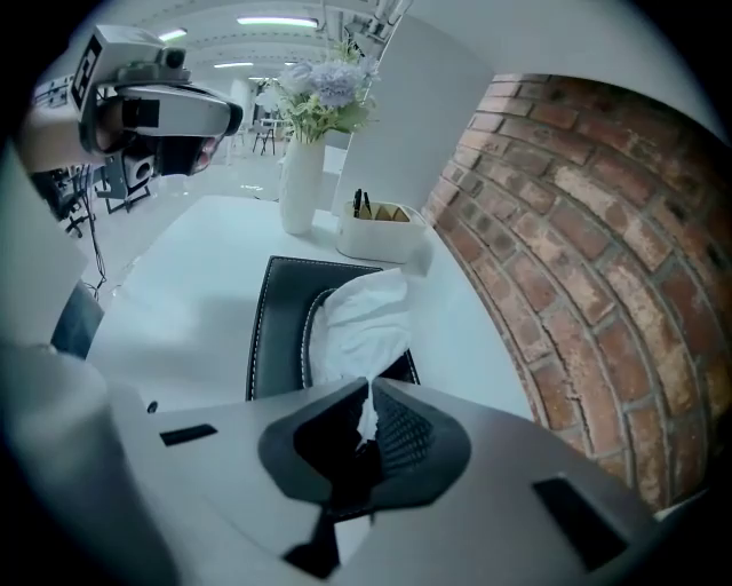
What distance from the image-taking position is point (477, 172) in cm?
33.5

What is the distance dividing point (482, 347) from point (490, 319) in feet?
0.151

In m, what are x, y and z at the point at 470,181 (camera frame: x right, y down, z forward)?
(0.262, -0.290, 0.359)

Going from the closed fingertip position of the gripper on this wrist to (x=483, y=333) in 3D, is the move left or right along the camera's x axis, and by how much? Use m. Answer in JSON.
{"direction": "right", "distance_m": 0.185}

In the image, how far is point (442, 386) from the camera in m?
0.211

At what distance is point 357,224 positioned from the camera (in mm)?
295

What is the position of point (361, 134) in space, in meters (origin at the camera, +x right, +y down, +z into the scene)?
(-0.014, -0.338, 0.287)

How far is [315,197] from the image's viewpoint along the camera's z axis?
287 millimetres

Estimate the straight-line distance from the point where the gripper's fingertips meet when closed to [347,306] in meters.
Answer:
0.054

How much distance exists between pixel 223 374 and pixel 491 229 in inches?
19.94

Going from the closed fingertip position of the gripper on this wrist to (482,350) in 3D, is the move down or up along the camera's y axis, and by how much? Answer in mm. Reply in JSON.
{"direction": "down", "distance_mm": 32}

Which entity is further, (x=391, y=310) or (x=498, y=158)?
(x=498, y=158)

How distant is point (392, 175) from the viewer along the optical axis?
366 millimetres

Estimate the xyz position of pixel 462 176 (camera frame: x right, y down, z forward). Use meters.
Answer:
(0.257, -0.321, 0.383)

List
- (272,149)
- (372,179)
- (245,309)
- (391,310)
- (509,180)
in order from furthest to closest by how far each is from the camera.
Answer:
(272,149), (372,179), (509,180), (245,309), (391,310)

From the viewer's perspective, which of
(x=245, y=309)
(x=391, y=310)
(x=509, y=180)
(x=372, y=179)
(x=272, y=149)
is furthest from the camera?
(x=272, y=149)

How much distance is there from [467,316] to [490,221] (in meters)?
0.221

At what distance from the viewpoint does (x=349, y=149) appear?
31.0 cm

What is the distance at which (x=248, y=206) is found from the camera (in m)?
0.349

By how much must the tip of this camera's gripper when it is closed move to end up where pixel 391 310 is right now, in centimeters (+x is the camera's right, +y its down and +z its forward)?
(2.5, -4.0, 2.9)

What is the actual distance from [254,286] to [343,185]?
308mm

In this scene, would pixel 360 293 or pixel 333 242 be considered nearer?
pixel 360 293

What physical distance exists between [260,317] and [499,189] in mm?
466

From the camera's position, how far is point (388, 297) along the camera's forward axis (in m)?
0.136

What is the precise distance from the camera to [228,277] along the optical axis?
8.84 inches
